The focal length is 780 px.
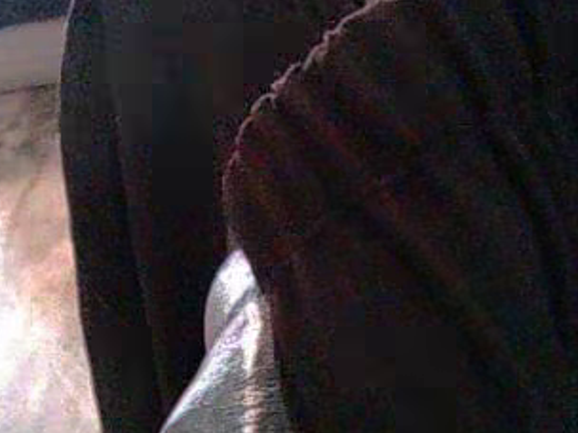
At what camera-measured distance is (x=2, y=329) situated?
100.8 centimetres

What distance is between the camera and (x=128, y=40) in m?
0.258

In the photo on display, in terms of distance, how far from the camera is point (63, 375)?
3.141 ft

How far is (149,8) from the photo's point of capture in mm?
245

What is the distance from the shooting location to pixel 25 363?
3.183ft

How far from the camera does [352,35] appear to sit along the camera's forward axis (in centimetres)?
6.2

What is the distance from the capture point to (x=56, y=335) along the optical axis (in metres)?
1.003
